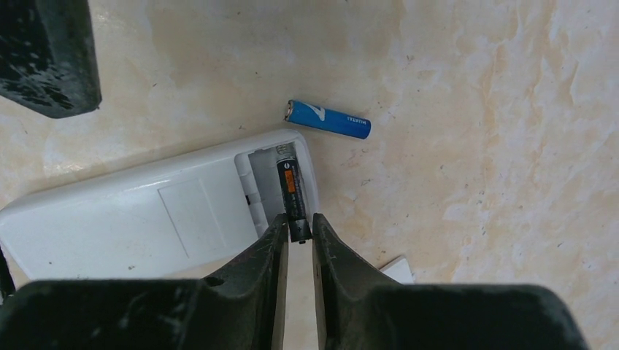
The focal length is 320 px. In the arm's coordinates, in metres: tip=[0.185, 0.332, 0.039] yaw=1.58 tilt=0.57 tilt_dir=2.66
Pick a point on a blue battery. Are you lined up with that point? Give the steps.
Blue battery: pixel (306, 114)
Spot straight below the gripper: (301, 220)
Error right in the image: about 0.006 m
Error up in the image: about 0.047 m
Image right, in the arm's axes = (cos(yaw), sin(yaw)) = (cos(1.58), sin(1.58)) = (-0.009, 1.000)
Image up, in the arm's axes = (-sin(yaw), cos(yaw)) = (-1.000, -0.009)
Move = error right * image right + error up * image up = 0.006 * (-0.009, 1.000) + 0.047 * (-1.000, -0.009) = (-0.047, 0.006) m
Goal = tip + move = (0.185, 0.332) + (-0.047, 0.006) = (0.138, 0.338) m
Length of the move = sqrt((-0.047)^2 + 0.006^2) = 0.047 m
Lined up (within 0.02 m)? 0.047 >= 0.02, so no
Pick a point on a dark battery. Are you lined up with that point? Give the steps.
Dark battery: pixel (287, 164)
Spot straight below the gripper: (301, 220)
Error right in the image: about -0.005 m
Error up in the image: about 0.026 m
Image right, in the arm's axes = (cos(yaw), sin(yaw)) = (cos(1.58), sin(1.58)) = (-0.009, 1.000)
Image up, in the arm's axes = (-sin(yaw), cos(yaw)) = (-1.000, -0.009)
Move = error right * image right + error up * image up = -0.005 * (-0.009, 1.000) + 0.026 * (-1.000, -0.009) = (-0.026, -0.005) m
Goal = tip + move = (0.185, 0.332) + (-0.026, -0.005) = (0.159, 0.327) m
Length of the move = sqrt((-0.026)^2 + (-0.005)^2) = 0.026 m
Lined up (within 0.02 m)? 0.026 >= 0.02, so no
